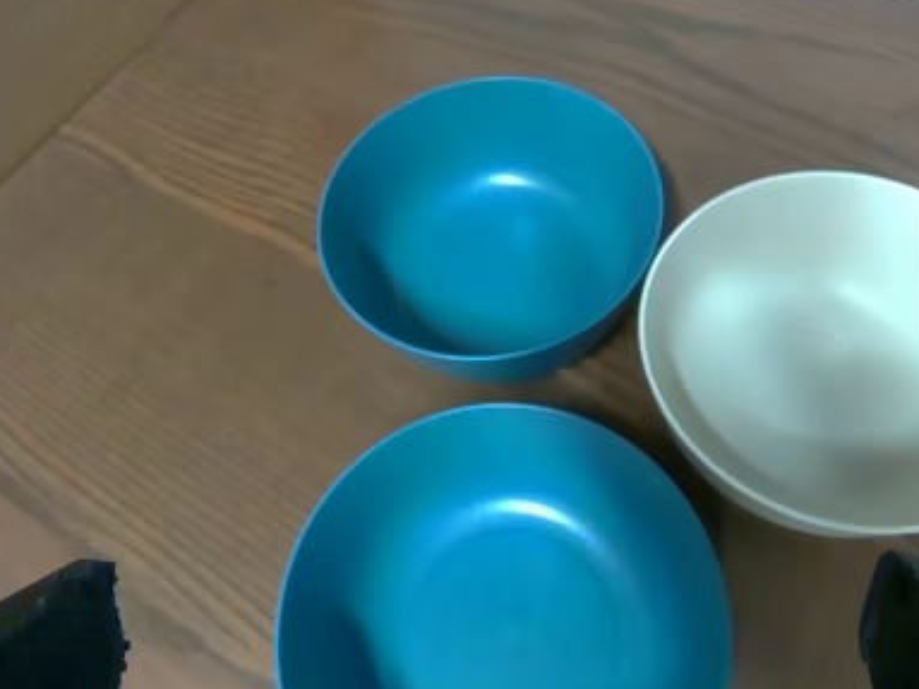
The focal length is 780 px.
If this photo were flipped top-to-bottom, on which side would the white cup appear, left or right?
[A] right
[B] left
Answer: A
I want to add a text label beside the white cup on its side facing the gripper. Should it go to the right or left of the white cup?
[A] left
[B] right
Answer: A
